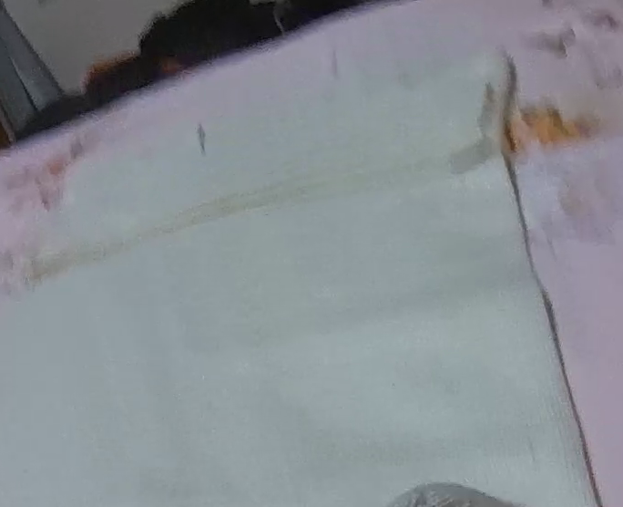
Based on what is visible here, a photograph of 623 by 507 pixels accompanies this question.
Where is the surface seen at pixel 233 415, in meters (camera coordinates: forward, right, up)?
(0.319, -0.038, -0.076)

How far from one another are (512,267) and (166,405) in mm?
192

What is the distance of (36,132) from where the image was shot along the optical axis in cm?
146.1

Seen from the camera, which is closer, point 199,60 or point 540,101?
point 540,101

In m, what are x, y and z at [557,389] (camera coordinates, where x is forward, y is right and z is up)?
(0.261, 0.100, -0.054)

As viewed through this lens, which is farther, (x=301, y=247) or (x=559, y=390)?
(x=301, y=247)

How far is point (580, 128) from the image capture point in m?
0.425

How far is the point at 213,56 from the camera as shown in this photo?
156.2 cm

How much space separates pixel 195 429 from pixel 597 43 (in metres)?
0.446

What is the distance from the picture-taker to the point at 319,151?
51.4cm

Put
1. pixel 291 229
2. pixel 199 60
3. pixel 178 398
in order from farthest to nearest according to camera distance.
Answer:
pixel 199 60 → pixel 291 229 → pixel 178 398

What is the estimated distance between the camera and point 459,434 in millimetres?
262

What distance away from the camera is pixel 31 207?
0.683 meters

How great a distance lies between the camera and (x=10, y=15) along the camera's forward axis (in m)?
2.140

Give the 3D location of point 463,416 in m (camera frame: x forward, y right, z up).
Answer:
(0.268, 0.062, -0.066)

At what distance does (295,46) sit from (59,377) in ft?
1.600

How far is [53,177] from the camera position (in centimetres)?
72.1

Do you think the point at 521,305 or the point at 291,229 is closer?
the point at 521,305

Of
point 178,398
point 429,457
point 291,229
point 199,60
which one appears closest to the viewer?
point 429,457

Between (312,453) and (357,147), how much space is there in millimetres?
271

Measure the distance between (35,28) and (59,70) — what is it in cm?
18.3

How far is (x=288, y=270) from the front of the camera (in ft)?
1.315

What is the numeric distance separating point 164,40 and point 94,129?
1.047 meters
